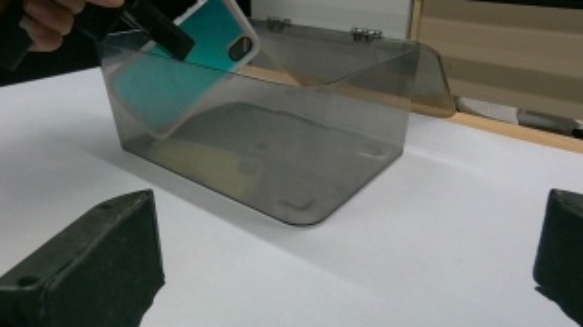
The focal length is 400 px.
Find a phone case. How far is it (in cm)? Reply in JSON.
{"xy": [158, 84], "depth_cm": 29.2}
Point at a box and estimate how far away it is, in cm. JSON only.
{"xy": [287, 135], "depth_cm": 23.9}
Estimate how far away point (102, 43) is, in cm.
31.8
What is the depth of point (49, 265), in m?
0.061
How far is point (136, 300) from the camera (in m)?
0.081
